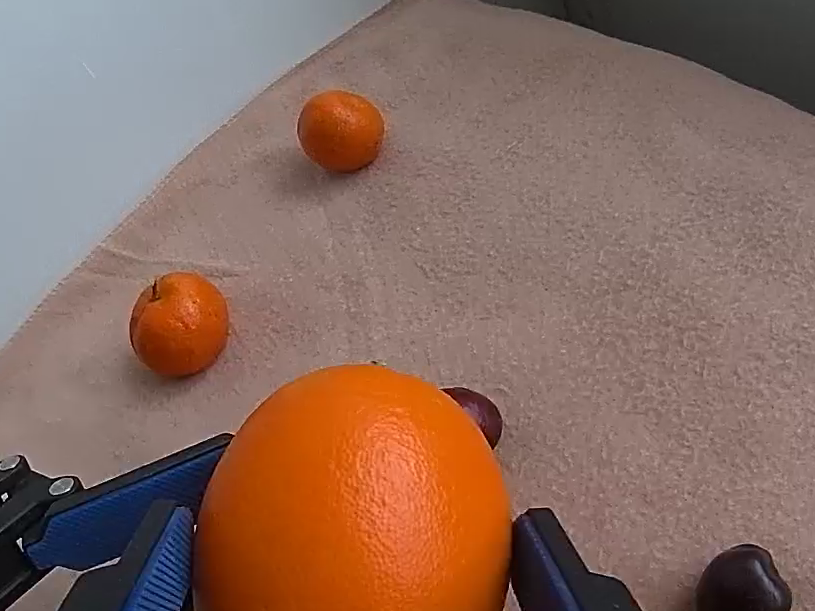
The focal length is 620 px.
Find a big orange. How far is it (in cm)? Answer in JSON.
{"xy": [353, 527], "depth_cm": 9.8}
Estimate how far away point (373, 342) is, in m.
0.21
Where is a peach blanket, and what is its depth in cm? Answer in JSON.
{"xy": [693, 287], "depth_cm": 17.2}
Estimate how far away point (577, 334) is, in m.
0.18
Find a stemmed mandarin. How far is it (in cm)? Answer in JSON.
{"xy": [180, 324], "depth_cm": 22.4}
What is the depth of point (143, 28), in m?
0.25
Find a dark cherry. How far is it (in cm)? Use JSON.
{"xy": [743, 592], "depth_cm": 11.4}
